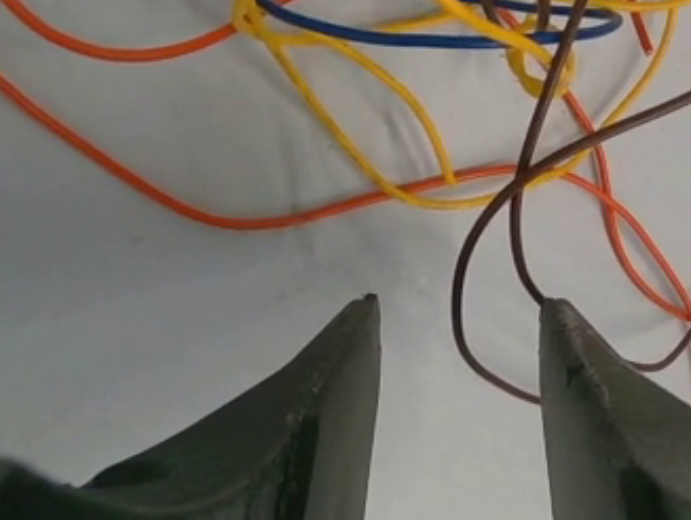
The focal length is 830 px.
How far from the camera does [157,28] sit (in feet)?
0.476

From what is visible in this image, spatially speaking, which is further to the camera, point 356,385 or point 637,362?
point 637,362

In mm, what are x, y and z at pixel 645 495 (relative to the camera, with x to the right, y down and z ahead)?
(25, 19, 66)

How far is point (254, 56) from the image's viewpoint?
0.152 metres

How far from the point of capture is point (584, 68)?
0.182 meters

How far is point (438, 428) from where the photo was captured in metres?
0.187

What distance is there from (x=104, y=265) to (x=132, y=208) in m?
0.011

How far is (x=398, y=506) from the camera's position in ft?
0.613

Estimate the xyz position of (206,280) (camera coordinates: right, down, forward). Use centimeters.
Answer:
(-2.5, 0.4, 15.8)

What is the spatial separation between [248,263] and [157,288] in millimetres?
17

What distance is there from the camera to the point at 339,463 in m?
0.107

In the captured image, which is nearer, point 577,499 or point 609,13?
point 577,499

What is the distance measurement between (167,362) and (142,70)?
5.3 centimetres

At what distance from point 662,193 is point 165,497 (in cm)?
16.4

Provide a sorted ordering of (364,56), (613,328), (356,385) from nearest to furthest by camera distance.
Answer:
(356,385)
(364,56)
(613,328)

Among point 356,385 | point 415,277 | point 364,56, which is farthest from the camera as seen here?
point 415,277

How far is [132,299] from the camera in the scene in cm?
15.4

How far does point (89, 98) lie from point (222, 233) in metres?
0.033

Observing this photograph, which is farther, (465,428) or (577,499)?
(465,428)

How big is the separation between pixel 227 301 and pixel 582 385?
79 mm

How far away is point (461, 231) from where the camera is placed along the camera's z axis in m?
0.178

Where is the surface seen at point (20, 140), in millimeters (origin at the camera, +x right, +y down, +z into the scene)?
(-52, -19, 141)

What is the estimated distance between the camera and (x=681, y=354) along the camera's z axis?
0.214m
